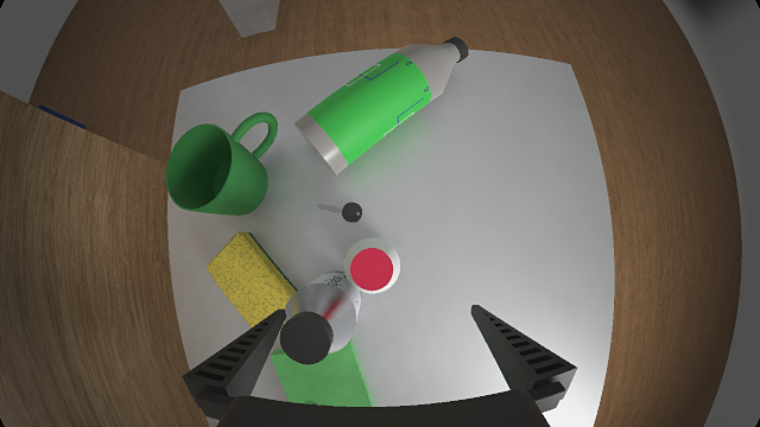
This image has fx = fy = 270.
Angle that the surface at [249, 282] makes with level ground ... 0°
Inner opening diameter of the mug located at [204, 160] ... 7.5 cm
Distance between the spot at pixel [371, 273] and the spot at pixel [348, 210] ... 10.6 cm
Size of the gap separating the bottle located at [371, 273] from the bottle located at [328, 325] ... 0.5 cm
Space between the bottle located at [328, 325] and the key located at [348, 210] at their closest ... 5.2 cm
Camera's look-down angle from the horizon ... 84°
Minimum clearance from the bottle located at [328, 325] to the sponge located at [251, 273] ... 1.0 cm
